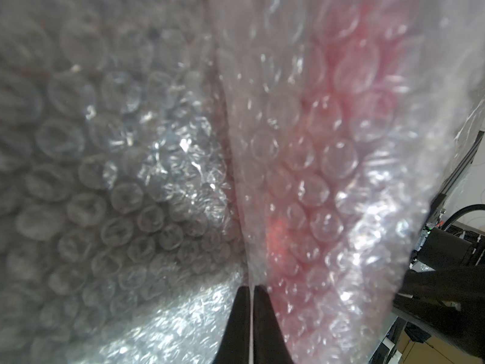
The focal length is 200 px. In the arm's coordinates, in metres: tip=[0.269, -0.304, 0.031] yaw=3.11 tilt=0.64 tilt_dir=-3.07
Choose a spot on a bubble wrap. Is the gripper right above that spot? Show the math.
Bubble wrap: at (105, 255)
Where the gripper would land: (229, 268)
Offset right in the image ≈ -0.048 m
Offset up in the image ≈ 0.033 m
Image right, in the arm's axes = (cos(yaw), sin(yaw)) = (cos(3.11), sin(3.11)) = (-1.000, 0.032)
Image up, in the arm's axes = (-sin(yaw), cos(yaw)) = (-0.032, -1.000)
Move = offset right × image right + offset up × image up = -0.048 × (-1.000, 0.032) + 0.033 × (-0.032, -1.000) = (0.047, -0.035) m
New position = tip + move = (0.269, -0.304) + (0.047, -0.035) = (0.316, -0.339) m
Length of the move = √(0.047² + (-0.035)²) = 0.059 m
Lined up (within 0.02 m)? 0.059 ≥ 0.02, so no
